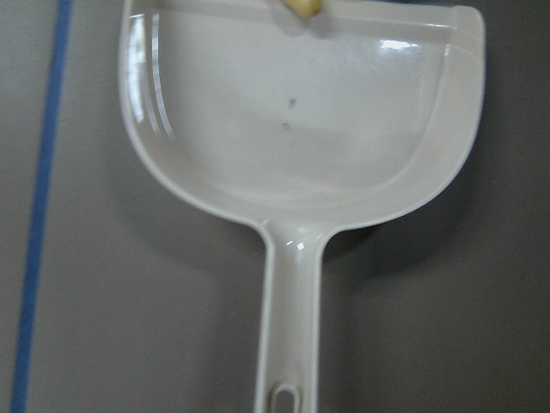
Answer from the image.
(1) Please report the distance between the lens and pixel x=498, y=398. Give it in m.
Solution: I'd estimate 0.282 m.
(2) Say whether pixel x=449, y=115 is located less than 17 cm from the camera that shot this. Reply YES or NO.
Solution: NO
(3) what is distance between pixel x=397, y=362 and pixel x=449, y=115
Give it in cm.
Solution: roughly 18.0 cm
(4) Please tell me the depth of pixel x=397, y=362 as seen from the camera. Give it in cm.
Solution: Around 27.5 cm.
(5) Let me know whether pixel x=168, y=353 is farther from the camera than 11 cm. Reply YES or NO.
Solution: YES
